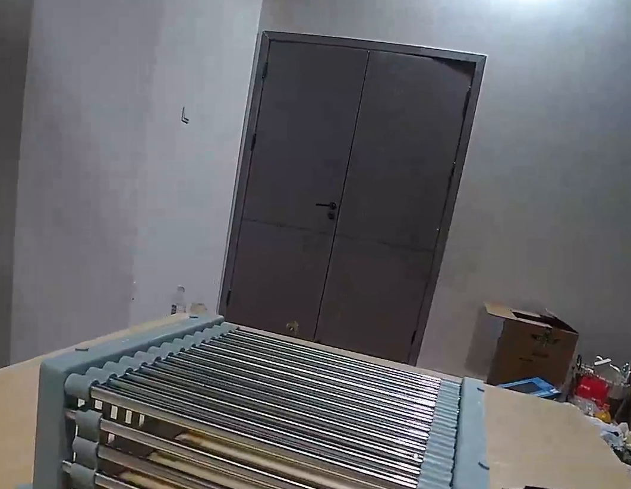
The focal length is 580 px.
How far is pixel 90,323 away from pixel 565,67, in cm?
350.5
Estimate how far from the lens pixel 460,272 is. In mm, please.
4227
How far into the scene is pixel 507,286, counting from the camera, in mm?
4155
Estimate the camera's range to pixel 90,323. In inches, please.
93.0
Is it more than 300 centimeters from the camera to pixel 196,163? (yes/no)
Yes
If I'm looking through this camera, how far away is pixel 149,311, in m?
3.398
